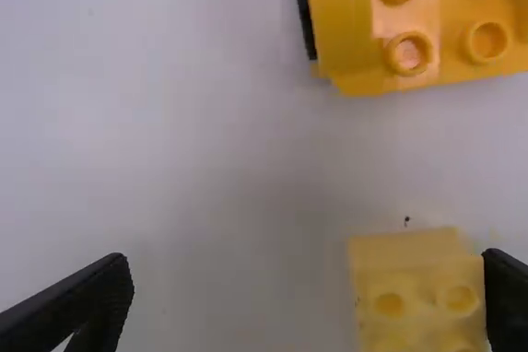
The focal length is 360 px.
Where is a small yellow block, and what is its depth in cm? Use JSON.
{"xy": [419, 270], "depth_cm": 8.4}
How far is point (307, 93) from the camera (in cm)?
10.0
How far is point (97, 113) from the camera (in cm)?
10.4
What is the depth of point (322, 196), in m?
0.104
